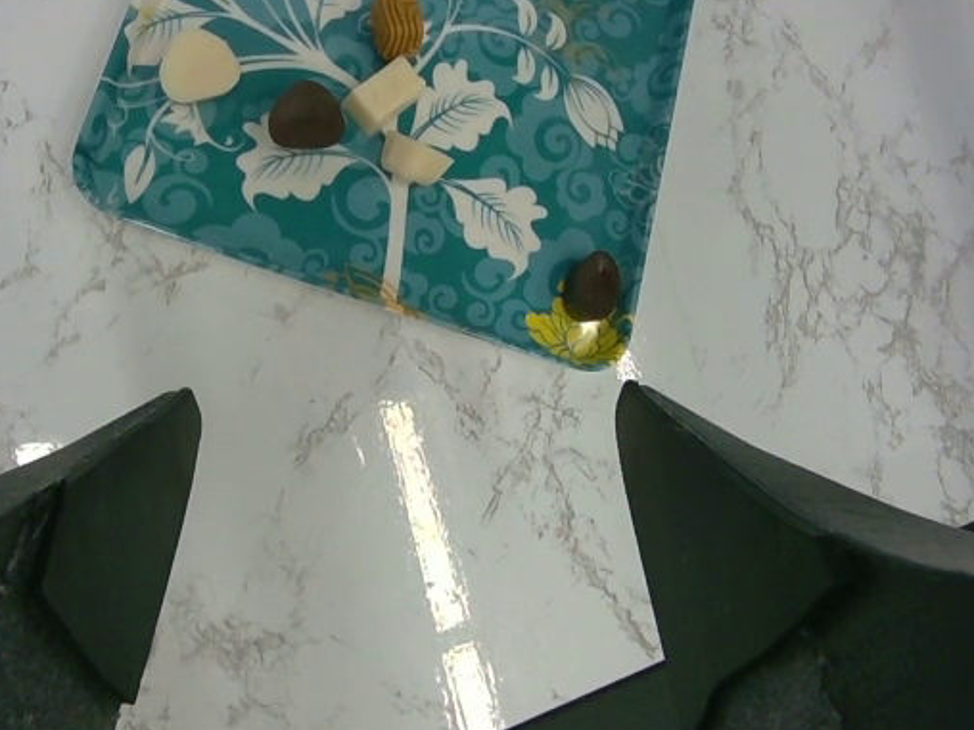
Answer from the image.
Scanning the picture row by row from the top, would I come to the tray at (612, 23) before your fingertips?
Yes.
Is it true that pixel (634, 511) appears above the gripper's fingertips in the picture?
No.
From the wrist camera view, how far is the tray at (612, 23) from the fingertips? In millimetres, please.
332 mm.
